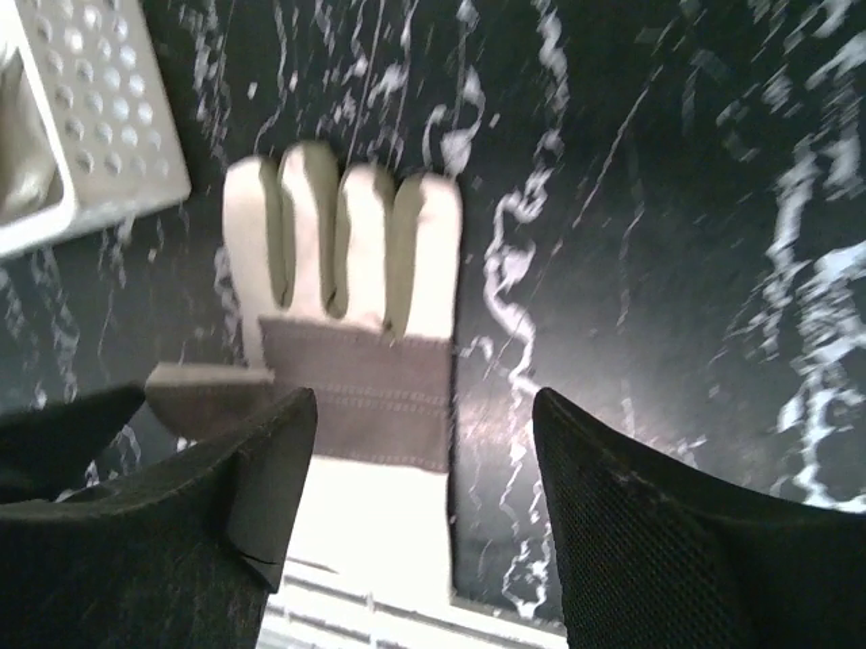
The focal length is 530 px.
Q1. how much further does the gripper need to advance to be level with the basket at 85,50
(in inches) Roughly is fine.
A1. 7 inches

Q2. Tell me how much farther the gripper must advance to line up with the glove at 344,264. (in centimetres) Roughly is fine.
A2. 12 centimetres

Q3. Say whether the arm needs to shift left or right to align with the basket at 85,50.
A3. left

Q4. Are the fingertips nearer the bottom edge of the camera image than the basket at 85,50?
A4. yep

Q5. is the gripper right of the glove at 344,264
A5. yep

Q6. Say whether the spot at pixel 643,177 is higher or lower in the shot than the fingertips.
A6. higher

